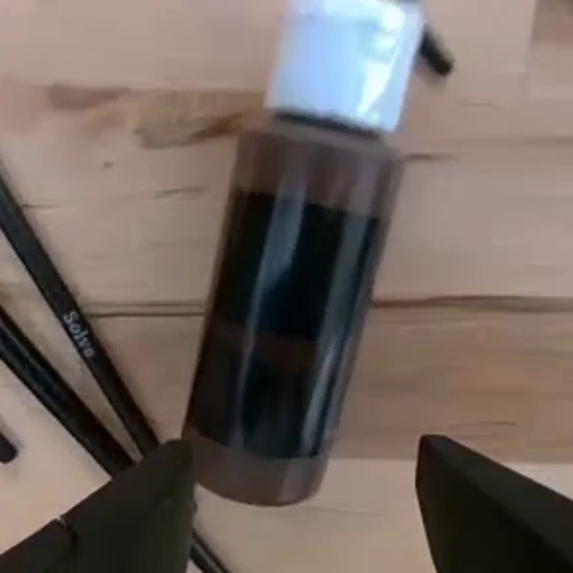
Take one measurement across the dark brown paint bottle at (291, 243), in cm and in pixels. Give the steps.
Physical span: about 3.1 cm
Edge pixels: (223, 228), (379, 263)
Span in pixels = sqrt((379 - 223)^2 + (263 - 228)^2) = 160 px
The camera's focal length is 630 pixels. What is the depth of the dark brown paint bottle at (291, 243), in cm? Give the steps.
Depth = focal length * physical span / span in pixels = 630 * 3.1 / 160 = 12.2 cm
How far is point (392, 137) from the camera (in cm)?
14.7
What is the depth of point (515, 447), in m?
0.167
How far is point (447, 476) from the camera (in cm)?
9.1
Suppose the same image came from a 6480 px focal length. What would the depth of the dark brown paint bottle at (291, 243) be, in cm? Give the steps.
Depth = focal length * physical span / span in pixels = 6480 * 3.1 / 160 = 125.5 cm
